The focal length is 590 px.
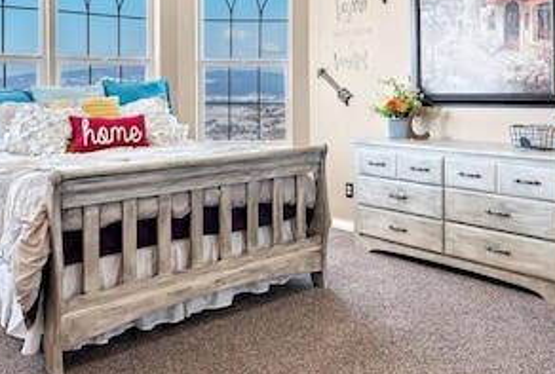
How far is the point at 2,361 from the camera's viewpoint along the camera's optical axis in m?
2.74

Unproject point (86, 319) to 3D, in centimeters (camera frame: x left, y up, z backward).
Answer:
(82, -55, -267)

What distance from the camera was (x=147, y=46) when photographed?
5.10m

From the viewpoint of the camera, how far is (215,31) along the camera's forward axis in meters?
5.24

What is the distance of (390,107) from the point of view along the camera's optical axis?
427cm

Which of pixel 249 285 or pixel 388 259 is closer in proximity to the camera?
pixel 249 285

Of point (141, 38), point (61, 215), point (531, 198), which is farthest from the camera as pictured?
point (141, 38)

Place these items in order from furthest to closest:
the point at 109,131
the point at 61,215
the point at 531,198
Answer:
the point at 109,131 > the point at 531,198 > the point at 61,215

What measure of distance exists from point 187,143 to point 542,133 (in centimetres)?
237

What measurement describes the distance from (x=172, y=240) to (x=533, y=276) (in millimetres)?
2000

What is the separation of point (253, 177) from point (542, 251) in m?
1.64

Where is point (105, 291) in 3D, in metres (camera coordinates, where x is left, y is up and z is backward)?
(0.77, -0.45, -2.77)

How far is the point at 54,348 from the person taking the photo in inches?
102

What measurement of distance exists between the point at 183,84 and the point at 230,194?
2321 millimetres

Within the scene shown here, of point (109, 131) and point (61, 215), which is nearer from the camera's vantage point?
point (61, 215)

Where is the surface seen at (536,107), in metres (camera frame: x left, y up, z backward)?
(-1.67, 0.52, -3.67)

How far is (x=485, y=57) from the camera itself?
3.89 metres

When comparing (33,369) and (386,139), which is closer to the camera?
(33,369)

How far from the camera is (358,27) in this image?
475cm

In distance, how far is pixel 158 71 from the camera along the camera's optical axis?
510 cm

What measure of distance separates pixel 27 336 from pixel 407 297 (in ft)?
6.41

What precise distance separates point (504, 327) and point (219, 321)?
56.1 inches

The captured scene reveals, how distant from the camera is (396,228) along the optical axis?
13.4 ft
